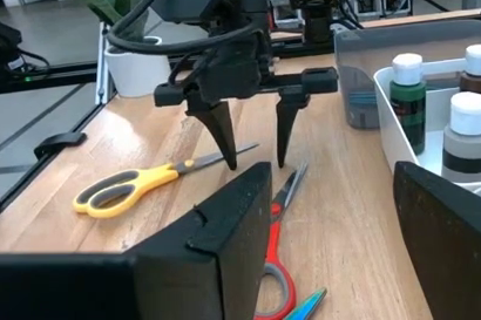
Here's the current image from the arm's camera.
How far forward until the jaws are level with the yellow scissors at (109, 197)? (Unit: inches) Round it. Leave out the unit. 9
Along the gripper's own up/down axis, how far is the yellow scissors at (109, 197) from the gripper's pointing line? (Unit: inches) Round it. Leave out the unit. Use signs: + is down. +6
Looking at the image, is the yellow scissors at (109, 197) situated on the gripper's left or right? left
